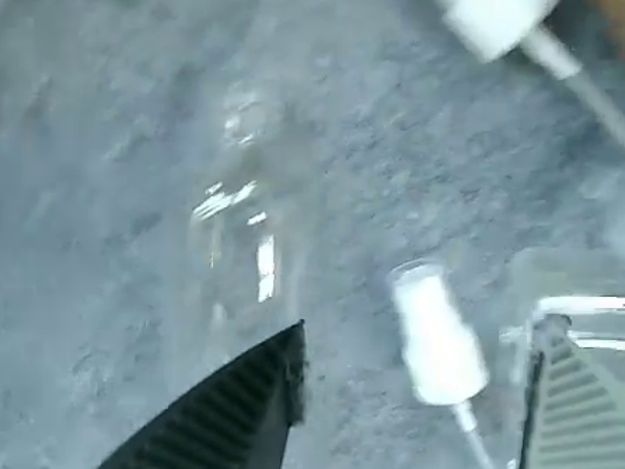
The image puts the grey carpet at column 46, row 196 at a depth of 19.3 centimetres.
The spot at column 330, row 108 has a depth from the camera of 18.0 centimetres.
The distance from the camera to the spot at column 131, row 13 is 17.3 centimetres.
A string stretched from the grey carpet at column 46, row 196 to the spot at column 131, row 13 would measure 6.1 centimetres.
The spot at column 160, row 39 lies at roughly 17.5 centimetres from the camera.
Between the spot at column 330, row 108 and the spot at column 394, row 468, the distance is 12.8 centimetres.
